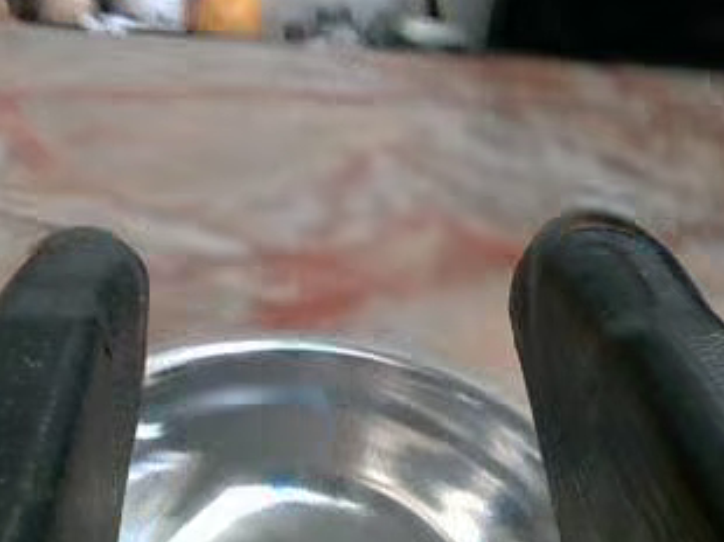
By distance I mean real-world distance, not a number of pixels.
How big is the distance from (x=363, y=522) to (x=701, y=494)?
20.5 cm

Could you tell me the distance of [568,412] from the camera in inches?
3.48

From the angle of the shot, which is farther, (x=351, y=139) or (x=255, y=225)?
(x=351, y=139)

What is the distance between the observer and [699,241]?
540 mm

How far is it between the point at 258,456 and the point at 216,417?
0.053ft

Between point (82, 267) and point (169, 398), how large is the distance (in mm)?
180

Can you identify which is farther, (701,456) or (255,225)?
(255,225)

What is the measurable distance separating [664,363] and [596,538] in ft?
0.052

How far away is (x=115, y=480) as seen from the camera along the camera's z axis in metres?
0.078

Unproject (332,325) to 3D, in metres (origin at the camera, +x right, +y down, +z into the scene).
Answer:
(-0.012, 0.022, 0.387)

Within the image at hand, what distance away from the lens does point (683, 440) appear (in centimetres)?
6.9

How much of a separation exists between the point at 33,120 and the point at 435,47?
900 millimetres

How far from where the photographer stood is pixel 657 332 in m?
0.078

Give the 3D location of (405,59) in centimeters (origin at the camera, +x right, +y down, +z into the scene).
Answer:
(3.8, -18.3, 82.0)

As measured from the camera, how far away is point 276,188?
19.75 inches

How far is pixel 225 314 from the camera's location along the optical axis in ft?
1.244

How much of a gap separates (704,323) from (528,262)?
0.087 ft

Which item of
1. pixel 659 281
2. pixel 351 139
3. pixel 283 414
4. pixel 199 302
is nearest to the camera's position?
pixel 659 281

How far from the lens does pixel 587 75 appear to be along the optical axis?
86.0 cm

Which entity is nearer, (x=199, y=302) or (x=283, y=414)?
(x=283, y=414)

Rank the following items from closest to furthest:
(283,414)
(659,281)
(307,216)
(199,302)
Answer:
(659,281)
(283,414)
(199,302)
(307,216)

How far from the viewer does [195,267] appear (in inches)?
16.07

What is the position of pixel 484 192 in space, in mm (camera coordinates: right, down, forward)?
(70, -45, 548)
